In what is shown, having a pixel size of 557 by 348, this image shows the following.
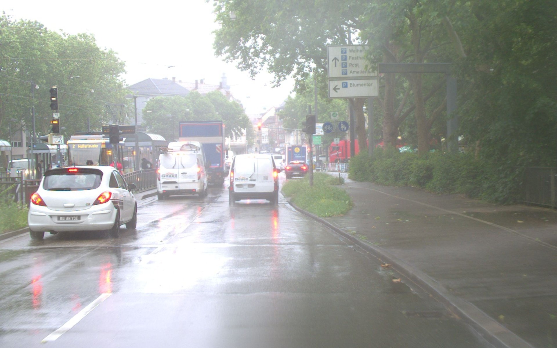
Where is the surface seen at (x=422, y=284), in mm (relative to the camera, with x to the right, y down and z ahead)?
(1784, 1383, 12177)

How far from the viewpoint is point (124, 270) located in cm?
1870

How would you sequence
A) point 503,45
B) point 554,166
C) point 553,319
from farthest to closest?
point 503,45
point 554,166
point 553,319

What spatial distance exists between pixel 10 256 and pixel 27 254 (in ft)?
1.61

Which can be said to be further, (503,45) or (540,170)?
(503,45)

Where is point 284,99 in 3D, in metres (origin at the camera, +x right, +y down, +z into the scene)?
(0.29, -2.56, 36.20)

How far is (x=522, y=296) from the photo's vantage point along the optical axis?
34.3 ft

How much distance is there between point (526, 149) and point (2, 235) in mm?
13725

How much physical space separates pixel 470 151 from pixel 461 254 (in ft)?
62.1

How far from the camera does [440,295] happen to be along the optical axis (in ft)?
36.4

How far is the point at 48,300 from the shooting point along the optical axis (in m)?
18.5

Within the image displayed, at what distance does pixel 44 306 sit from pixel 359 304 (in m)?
19.2

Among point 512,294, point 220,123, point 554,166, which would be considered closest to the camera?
point 512,294

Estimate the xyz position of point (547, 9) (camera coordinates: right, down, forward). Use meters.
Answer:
(6.75, -3.98, 24.75)

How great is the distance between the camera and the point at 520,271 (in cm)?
1266

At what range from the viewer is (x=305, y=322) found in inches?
376

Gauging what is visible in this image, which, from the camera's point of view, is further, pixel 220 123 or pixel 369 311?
pixel 220 123

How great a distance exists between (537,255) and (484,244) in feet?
5.94

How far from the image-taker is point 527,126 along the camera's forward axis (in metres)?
24.0

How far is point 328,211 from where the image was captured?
25.8 meters

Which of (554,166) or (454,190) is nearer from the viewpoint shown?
(554,166)

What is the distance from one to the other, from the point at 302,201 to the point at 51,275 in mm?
17167

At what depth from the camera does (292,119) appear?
3616 cm
